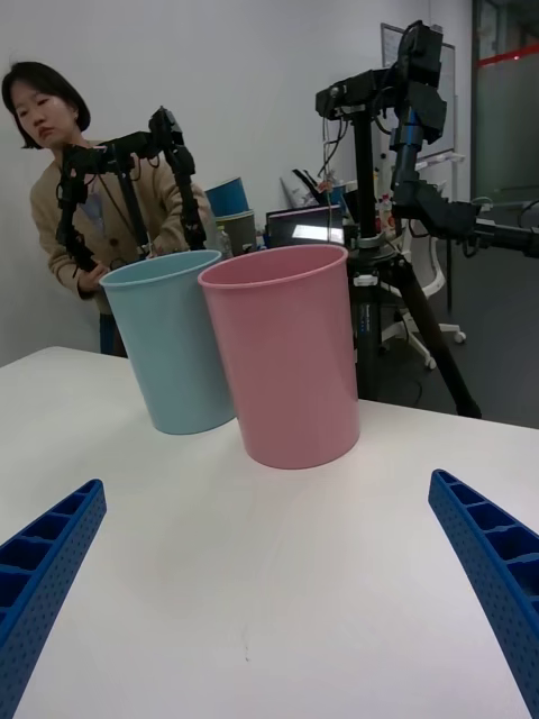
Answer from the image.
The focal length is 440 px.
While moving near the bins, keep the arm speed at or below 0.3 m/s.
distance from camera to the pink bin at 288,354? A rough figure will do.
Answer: 17 in.
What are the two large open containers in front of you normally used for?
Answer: They are normally used for holding trash.
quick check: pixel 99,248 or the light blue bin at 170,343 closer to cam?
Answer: The light blue bin at 170,343.
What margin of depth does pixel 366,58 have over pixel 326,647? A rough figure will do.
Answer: 114 in.
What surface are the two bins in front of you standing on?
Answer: A white tabletop
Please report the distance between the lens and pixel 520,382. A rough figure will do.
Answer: 76 in.
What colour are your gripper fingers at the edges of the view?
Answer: Your gripper fingers are blue.
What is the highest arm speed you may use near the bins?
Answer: The highest arm speed allowed near the bins is 0.3 m/s.
